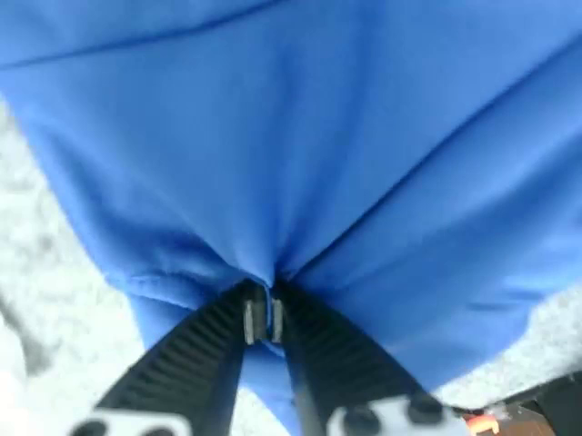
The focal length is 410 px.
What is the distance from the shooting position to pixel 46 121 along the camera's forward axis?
9.8 centimetres

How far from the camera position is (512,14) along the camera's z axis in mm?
100

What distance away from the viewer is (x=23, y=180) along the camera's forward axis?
120 mm

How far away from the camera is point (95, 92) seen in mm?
95

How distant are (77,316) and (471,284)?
0.149 meters

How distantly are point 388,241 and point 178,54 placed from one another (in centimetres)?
8.6

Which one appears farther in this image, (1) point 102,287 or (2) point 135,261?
(1) point 102,287

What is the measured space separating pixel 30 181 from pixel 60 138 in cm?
2.8

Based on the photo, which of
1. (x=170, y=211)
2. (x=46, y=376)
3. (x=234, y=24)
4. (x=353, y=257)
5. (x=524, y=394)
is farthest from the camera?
(x=524, y=394)

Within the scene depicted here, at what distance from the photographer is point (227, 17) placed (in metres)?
0.092

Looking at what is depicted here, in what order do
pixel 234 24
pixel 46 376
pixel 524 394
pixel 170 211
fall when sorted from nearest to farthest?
pixel 234 24
pixel 170 211
pixel 46 376
pixel 524 394

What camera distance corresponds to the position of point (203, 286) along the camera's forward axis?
0.134 meters

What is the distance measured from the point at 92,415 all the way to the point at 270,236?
68 millimetres

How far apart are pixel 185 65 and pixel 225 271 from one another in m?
0.065

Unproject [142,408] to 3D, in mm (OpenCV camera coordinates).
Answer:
(-28, 36, 79)

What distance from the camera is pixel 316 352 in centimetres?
9.6

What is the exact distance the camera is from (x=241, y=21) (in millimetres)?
93

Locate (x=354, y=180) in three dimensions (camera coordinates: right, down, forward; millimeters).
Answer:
(19, -12, 122)

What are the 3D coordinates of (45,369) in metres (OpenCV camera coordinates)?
(-0.107, 0.066, 0.180)

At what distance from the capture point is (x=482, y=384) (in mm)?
234

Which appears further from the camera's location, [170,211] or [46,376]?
[46,376]

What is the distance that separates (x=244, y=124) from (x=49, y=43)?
46 mm

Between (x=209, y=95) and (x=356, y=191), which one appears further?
(x=356, y=191)
